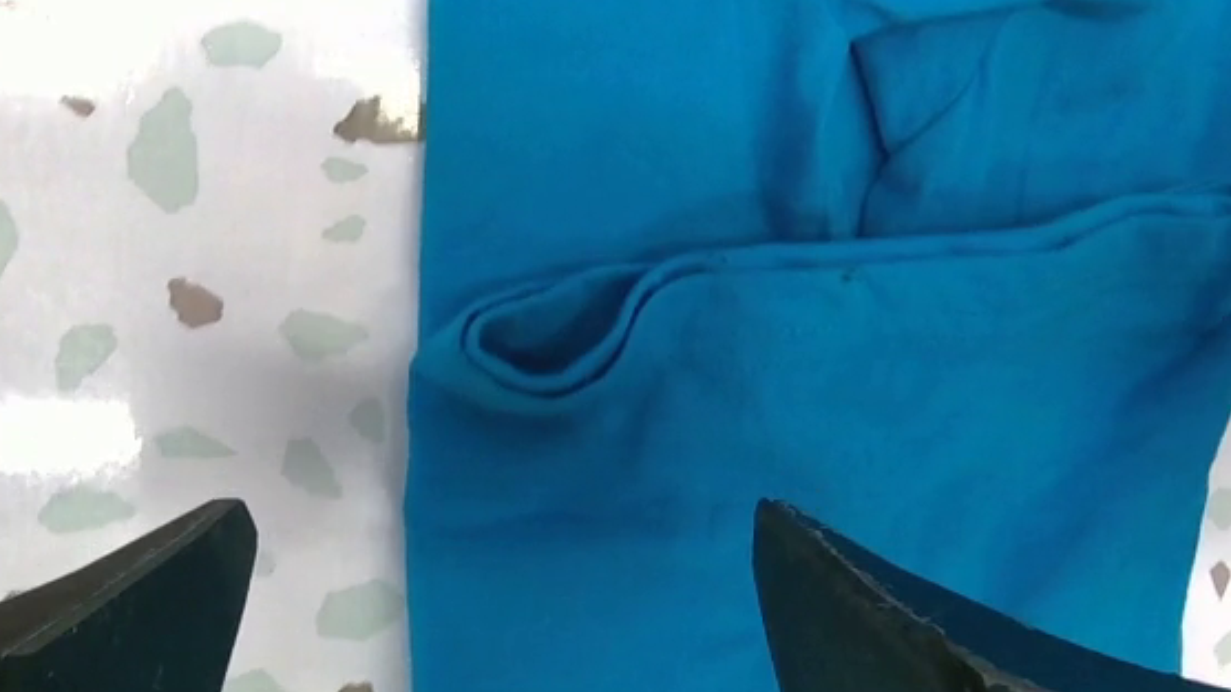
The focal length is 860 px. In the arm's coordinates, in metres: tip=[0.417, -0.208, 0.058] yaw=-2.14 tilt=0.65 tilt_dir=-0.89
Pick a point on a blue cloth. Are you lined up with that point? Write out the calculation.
Blue cloth: pixel (809, 208)
Going straight down, the gripper lands at: (464, 453)
Offset right in the picture ≈ 0.076 m
Offset up in the picture ≈ 0.052 m
Picture right, in the arm's axes = (cos(yaw), sin(yaw)) = (cos(-2.14), sin(-2.14)) = (-0.539, -0.842)
Picture up, in the arm's axes = (-sin(yaw), cos(yaw)) = (0.842, -0.539)
Move = offset right × picture right + offset up × picture up = 0.076 × (-0.539, -0.842) + 0.052 × (0.842, -0.539) = (0.003, -0.092) m
Target = tip + move = (0.417, -0.208) + (0.003, -0.092) = (0.420, -0.300) m
Distance to move = √(0.003² + (-0.092)²) = 0.092 m
Lined up (within 0.02 m)? 0.092 ≥ 0.02, so no
